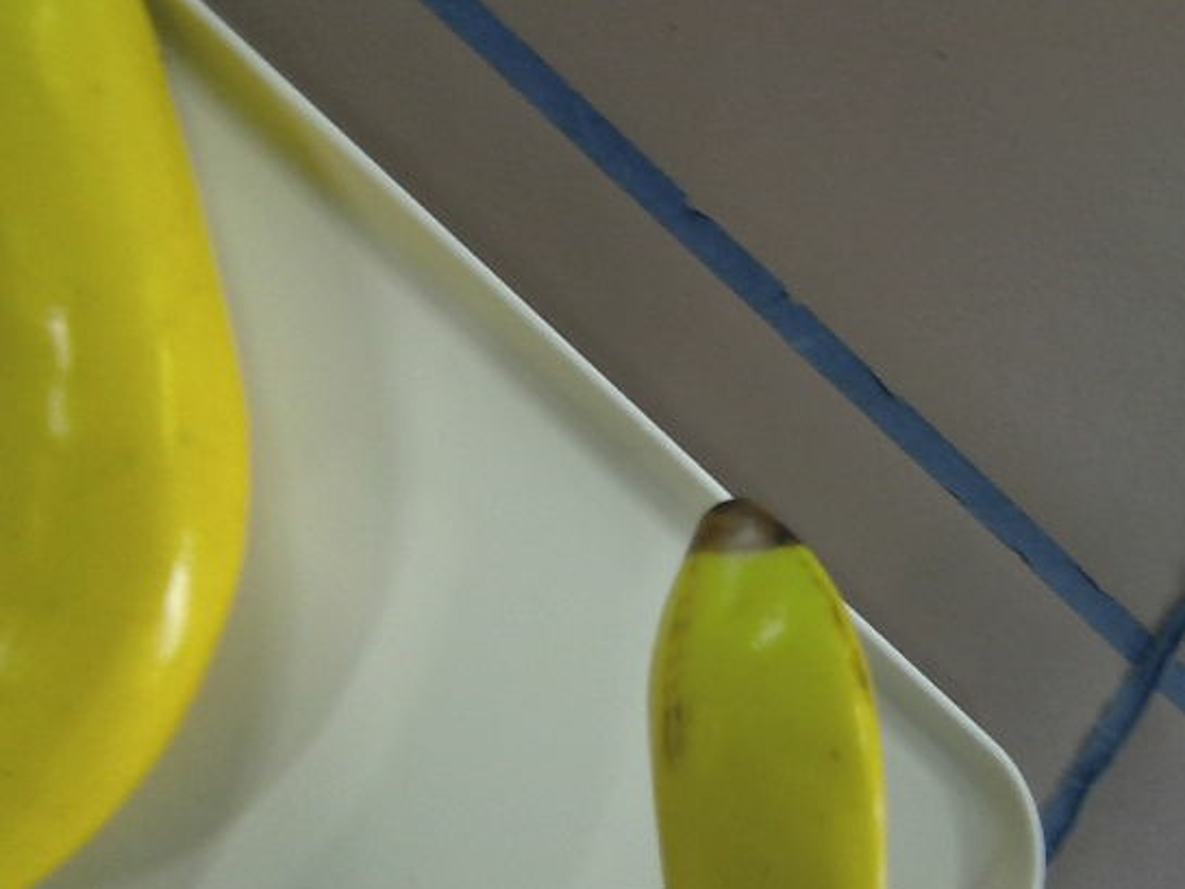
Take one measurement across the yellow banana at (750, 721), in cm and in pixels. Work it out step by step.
Real size ≈ 2.9 cm
Edge pixels: (651, 728), (874, 713)
Size in the image = sqrt((874 - 651)^2 + (728 - 713)^2) = 224 px
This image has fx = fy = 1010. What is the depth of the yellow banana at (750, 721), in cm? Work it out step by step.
Distance = focal length * real size / size in the image = 1010 * 2.9 / 224 = 13.1 cm
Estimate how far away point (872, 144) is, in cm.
25.4
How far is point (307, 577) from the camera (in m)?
0.209
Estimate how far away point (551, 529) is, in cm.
22.3
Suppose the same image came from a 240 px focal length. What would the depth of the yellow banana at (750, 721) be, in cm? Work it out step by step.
Distance = focal length * real size / size in the image = 240 * 2.9 / 224 = 3.1 cm
